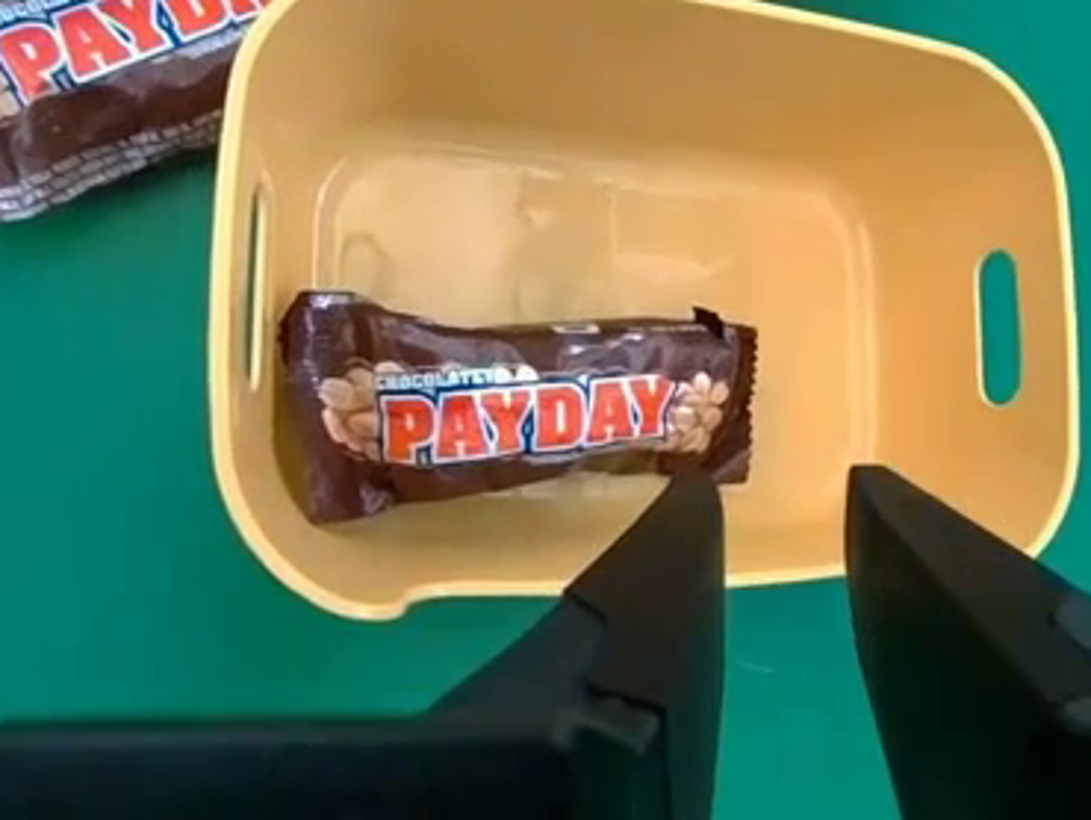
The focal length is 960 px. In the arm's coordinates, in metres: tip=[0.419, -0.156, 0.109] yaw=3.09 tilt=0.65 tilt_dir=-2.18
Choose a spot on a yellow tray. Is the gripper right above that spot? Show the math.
Yellow tray: pixel (541, 143)
Where the gripper would land: (560, 529)
Gap right in the picture ≈ -0.006 m
Gap up in the picture ≈ 0.083 m
Picture right, in the arm's axes = (cos(yaw), sin(yaw)) = (cos(3.09), sin(3.09)) = (-0.999, 0.052)
Picture up, in the arm's axes = (-sin(yaw), cos(yaw)) = (-0.052, -0.999)
Move = gap right × picture right + gap up × picture up = -0.006 × (-0.999, 0.052) + 0.083 × (-0.052, -0.999) = (0.002, -0.083) m
New position = tip + move = (0.419, -0.156) + (0.002, -0.083) = (0.421, -0.239) m
Length of the move = √(0.002² + (-0.083)²) = 0.083 m
Lined up (within 0.02 m)? 0.083 ≥ 0.02, so no
